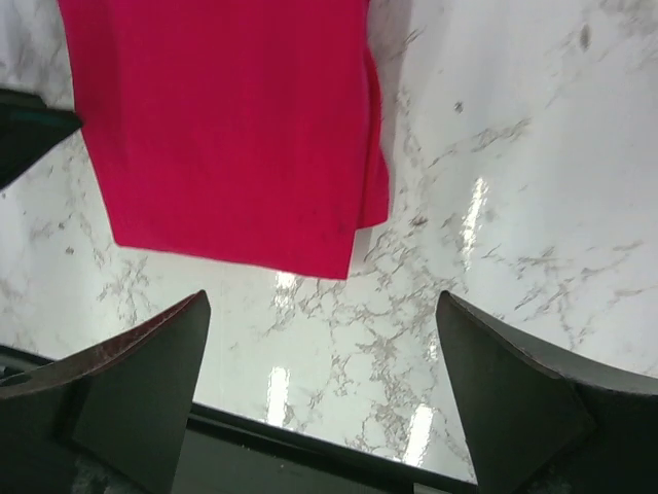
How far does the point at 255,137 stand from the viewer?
0.285 meters

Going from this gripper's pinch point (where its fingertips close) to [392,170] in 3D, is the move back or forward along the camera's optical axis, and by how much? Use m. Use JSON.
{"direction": "forward", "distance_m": 0.144}

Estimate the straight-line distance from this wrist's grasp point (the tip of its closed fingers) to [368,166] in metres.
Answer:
0.155

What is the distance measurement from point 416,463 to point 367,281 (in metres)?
0.181

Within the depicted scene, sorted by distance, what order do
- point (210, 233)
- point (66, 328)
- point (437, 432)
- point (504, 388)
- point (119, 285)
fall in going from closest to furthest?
point (504, 388) < point (210, 233) < point (437, 432) < point (119, 285) < point (66, 328)

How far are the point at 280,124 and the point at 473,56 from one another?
0.442ft

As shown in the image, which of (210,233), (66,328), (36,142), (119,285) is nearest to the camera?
(36,142)

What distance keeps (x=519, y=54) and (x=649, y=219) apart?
137mm

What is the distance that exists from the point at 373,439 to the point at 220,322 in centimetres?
17.8

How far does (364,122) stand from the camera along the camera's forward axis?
0.873ft

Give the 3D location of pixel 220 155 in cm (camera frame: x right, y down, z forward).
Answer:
(-7.9, -6.8, 29.6)

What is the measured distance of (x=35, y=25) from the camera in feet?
1.091

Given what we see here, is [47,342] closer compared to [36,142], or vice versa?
[36,142]

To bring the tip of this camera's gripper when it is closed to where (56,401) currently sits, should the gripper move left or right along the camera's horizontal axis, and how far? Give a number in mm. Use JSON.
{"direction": "left", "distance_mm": 43}

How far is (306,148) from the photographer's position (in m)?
0.280

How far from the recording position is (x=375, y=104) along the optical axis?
0.269 meters

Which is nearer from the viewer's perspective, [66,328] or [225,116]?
[225,116]

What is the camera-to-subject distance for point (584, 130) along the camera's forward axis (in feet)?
0.836

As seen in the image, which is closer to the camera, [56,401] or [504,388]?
[56,401]

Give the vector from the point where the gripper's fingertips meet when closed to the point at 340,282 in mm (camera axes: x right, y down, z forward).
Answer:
(13, 7, 181)

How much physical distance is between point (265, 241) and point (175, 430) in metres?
0.205

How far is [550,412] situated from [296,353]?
0.993ft

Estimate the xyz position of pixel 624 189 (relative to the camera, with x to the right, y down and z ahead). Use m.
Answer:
(0.193, -0.038, 0.259)

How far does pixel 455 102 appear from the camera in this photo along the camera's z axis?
0.884 ft

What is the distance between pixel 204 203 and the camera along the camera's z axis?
0.313 m

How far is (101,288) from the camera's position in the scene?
400 millimetres

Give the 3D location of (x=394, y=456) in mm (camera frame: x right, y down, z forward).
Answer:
(62, 192, 368)
